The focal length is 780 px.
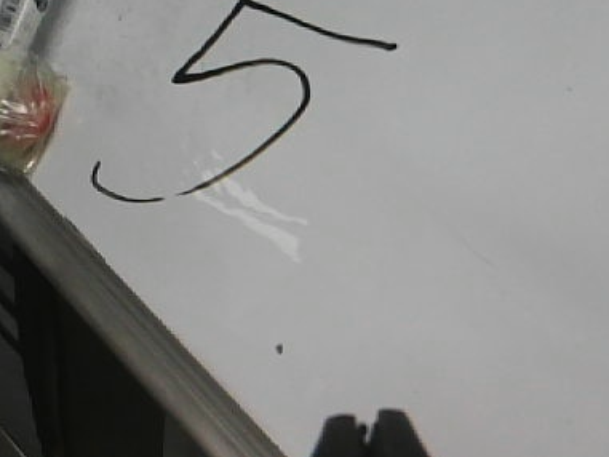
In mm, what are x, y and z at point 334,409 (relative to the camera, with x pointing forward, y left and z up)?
(253, -10, -59)

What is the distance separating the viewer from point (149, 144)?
1.021 ft

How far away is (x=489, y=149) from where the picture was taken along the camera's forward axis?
0.250 m

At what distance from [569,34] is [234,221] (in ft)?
0.430

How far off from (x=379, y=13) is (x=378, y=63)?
0.019 m

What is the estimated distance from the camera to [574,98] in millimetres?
241

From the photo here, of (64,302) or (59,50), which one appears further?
(59,50)

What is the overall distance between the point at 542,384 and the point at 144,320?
0.145m

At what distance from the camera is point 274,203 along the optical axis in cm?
28.0

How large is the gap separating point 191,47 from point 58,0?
0.076 metres

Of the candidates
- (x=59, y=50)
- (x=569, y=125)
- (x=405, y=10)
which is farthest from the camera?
(x=59, y=50)

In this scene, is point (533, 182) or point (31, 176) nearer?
point (533, 182)

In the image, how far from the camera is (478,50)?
10.20 inches

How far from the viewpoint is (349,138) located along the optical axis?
0.273m

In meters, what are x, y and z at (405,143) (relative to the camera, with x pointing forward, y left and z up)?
(0.263, -0.034, 0.029)

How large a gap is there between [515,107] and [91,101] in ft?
0.569

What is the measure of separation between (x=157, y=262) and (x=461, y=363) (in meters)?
0.121

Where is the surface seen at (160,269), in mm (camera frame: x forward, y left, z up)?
(295, 53, -15)

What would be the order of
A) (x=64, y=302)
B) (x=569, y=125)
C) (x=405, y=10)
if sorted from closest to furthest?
1. (x=569, y=125)
2. (x=405, y=10)
3. (x=64, y=302)

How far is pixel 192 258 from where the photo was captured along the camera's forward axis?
0.290 metres

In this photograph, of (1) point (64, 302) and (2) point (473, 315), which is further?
(1) point (64, 302)

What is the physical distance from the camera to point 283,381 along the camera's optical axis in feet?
0.864

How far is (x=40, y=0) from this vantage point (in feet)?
1.078
